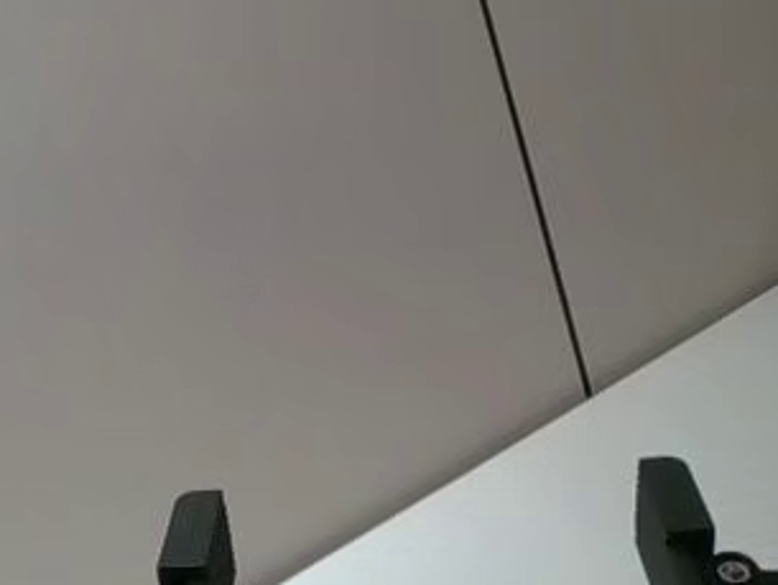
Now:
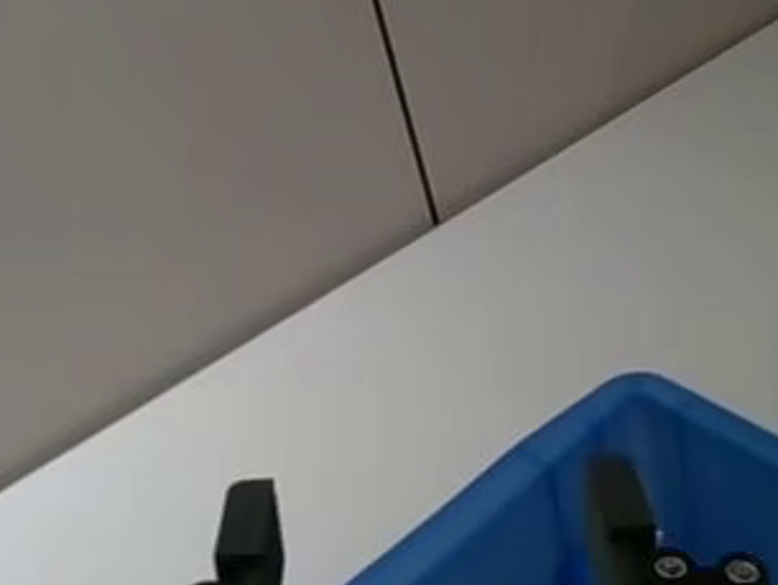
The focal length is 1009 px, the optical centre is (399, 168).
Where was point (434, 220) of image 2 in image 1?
[587, 391]
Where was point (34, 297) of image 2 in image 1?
[214, 454]
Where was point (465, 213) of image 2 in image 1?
[618, 384]
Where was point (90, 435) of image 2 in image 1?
out of view
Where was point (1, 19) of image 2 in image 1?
[200, 202]
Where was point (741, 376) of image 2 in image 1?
out of view
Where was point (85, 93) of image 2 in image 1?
[268, 267]
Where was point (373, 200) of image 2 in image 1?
[526, 368]
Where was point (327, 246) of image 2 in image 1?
[482, 412]
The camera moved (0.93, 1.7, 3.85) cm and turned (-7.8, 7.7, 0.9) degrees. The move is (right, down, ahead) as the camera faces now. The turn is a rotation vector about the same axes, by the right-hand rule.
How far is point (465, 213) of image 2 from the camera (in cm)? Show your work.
Same point in image 1: (618, 384)
Lens distortion: small
With the camera's turn undone = (618, 384) rotated by (7.8, -7.7, -0.9) degrees = (478, 238)
Shift in y = 238 - 213 = 25 px
Pixels from centre = 238 - 168 = 70 px
Depth = (focal length * move down - pixels from centre * move ahead) / shift = (1009 * 1.7 - 70 * 3.85) / 25 = (1715.3 - 269.5) / 25 = 1445.8 / 25 = 57.8 cm
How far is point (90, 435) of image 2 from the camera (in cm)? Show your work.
Same point in image 1: out of view, so can't triangulate
Estimated depth ~ 49.2 cm
